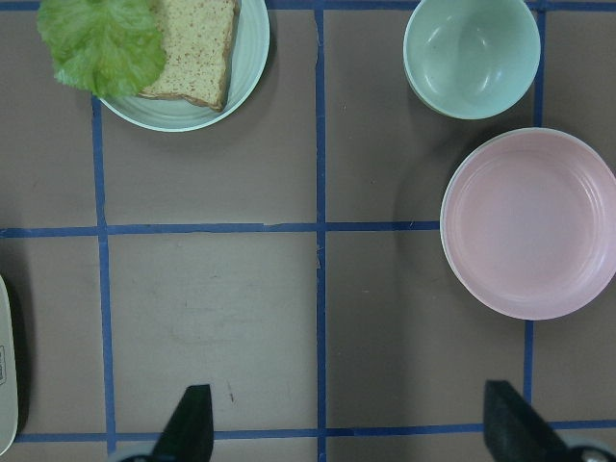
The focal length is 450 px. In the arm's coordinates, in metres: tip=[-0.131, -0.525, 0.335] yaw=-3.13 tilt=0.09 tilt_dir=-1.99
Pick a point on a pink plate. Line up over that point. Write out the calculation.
Pink plate: pixel (529, 209)
Going straight down, the gripper lands at: (313, 273)
Gap right in the picture ≈ 0.245 m
Gap up in the picture ≈ 0.067 m
Picture right, in the arm's axes = (cos(yaw), sin(yaw)) = (cos(-3.13), sin(-3.13)) = (-1.000, -0.012)
Picture up, in the arm's axes = (-sin(yaw), cos(yaw)) = (0.012, -1.000)
Move = gap right × picture right + gap up × picture up = 0.245 × (-1.000, -0.012) + 0.067 × (0.012, -1.000) = (-0.244, -0.070) m
New position = tip + move = (-0.131, -0.525) + (-0.244, -0.070) = (-0.375, -0.595) m
Distance to move = √((-0.244)² + (-0.070)²) = 0.254 m
Already lined up (within 0.02 m)? 0.254 ≥ 0.02, so no
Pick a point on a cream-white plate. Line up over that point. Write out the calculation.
Cream-white plate: pixel (155, 115)
Going straight down, the gripper lands at: (313, 273)
Gap right in the picture ≈ -0.166 m
Gap up in the picture ≈ 0.176 m
Picture right, in the arm's axes = (cos(yaw), sin(yaw)) = (cos(-3.13), sin(-3.13)) = (-1.000, -0.012)
Picture up, in the arm's axes = (-sin(yaw), cos(yaw)) = (0.012, -1.000)
Move = gap right × picture right + gap up × picture up = -0.166 × (-1.000, -0.012) + 0.176 × (0.012, -1.000) = (0.168, -0.174) m
New position = tip + move = (-0.131, -0.525) + (0.168, -0.174) = (0.037, -0.699) m
Distance to move = √(0.168² + (-0.174)²) = 0.242 m
Already lined up (within 0.02 m)? 0.242 ≥ 0.02, so no
